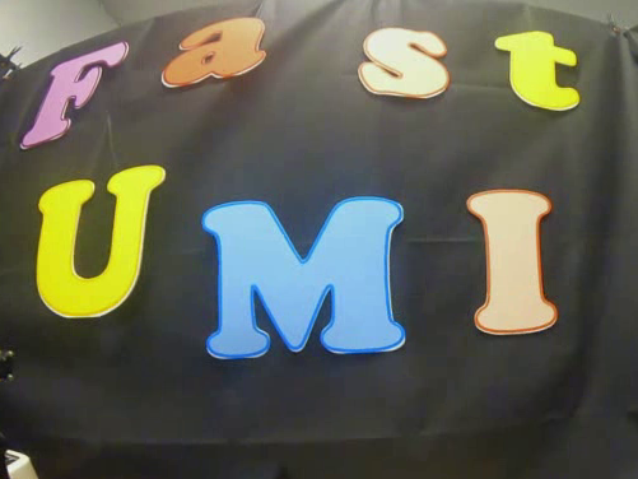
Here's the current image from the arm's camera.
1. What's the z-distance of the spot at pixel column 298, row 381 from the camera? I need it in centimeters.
about 65.8 centimeters
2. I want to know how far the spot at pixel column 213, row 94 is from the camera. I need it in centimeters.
about 78.7 centimeters
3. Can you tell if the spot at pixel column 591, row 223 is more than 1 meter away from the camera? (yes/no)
no
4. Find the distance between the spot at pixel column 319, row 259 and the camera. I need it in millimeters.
about 701 millimeters
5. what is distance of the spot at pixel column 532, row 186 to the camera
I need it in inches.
about 27.5 inches
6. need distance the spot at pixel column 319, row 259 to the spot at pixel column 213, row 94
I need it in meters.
about 0.459 meters
